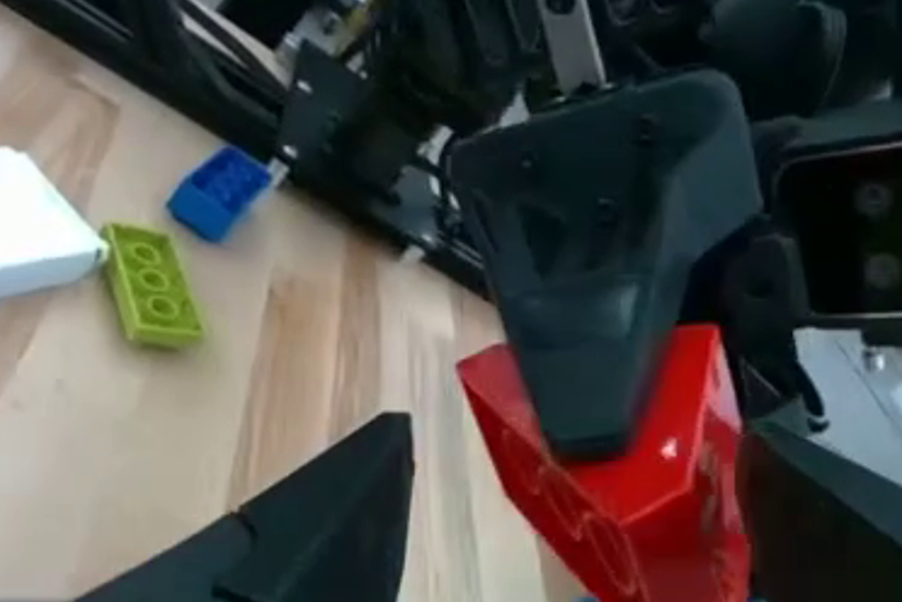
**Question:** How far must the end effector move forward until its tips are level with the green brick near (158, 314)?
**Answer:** ~8.6in

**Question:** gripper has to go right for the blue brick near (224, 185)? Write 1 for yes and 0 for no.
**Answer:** 0

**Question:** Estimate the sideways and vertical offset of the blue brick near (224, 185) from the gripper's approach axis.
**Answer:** left by 6.3in / down by 1.1in

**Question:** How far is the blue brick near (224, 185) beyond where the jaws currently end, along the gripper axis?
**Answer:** ~12.7in

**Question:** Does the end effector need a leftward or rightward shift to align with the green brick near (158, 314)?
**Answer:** left

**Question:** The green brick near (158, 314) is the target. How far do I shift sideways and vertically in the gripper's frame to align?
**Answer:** left by 6.2in / down by 2.5in

